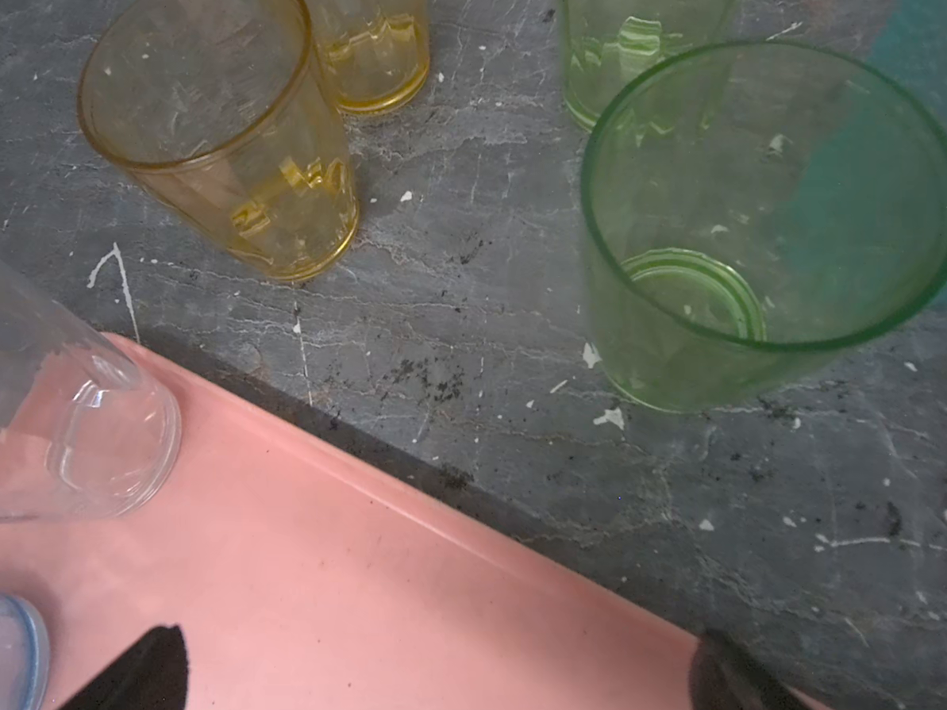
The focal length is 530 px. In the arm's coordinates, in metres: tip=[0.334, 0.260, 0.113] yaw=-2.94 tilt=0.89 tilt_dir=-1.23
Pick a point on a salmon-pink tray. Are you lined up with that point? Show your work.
Salmon-pink tray: pixel (419, 676)
Where the gripper would land if lowered vertically: (477, 623)
Gap right in the image ≈ -0.020 m
Gap up in the image ≈ -0.015 m
Image right, in the arm's axes = (cos(yaw), sin(yaw)) = (cos(-2.94), sin(-2.94)) = (-0.980, -0.200)
Image up, in the arm's axes = (-sin(yaw), cos(yaw)) = (0.200, -0.980)
Move = gap right × image right + gap up × image up = -0.020 × (-0.980, -0.200) + (-0.015) × (0.200, -0.980) = (0.017, 0.019) m
Goal = tip + move = (0.334, 0.260) + (0.017, 0.019) = (0.351, 0.279) m
Distance to move = √(0.017² + 0.019²) = 0.025 m
Lined up (within 0.02 m)? 0.025 ≥ 0.02, so no
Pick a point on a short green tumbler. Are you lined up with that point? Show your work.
Short green tumbler: pixel (716, 302)
Where the gripper would land if lowered vertically: (477, 623)
Gap right in the image ≈ 0.099 m
Gap up in the image ≈ 0.107 m
Image right, in the arm's axes = (cos(yaw), sin(yaw)) = (cos(-2.94), sin(-2.94)) = (-0.980, -0.200)
Image up, in the arm's axes = (-sin(yaw), cos(yaw)) = (0.200, -0.980)
Move = gap right × image right + gap up × image up = 0.099 × (-0.980, -0.200) + 0.107 × (0.200, -0.980) = (-0.076, -0.125) m
Goal = tip + move = (0.334, 0.260) + (-0.076, -0.125) = (0.258, 0.135) m
Distance to move = √((-0.076)² + (-0.125)²) = 0.146 m
Lined up (within 0.02 m)? 0.146 ≥ 0.02, so no
